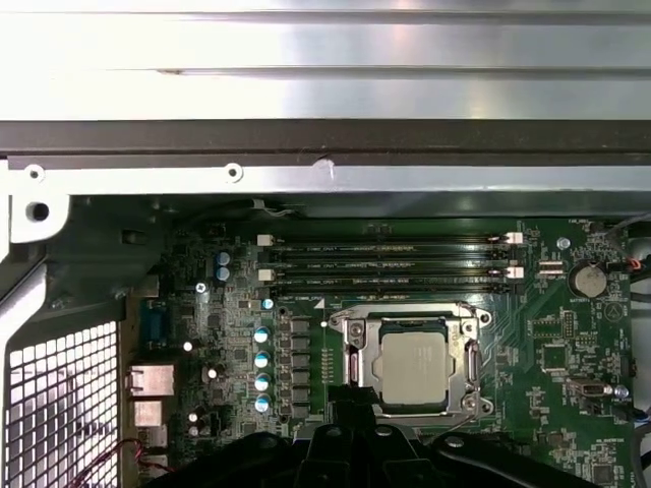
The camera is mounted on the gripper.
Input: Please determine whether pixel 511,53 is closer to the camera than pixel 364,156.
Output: nope
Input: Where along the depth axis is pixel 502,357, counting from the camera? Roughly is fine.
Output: 25 centimetres
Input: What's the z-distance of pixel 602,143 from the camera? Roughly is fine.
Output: 10 centimetres
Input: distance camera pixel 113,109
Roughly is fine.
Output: 27 centimetres
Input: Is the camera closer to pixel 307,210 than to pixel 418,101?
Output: yep
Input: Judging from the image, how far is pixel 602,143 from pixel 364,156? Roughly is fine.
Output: 6 centimetres
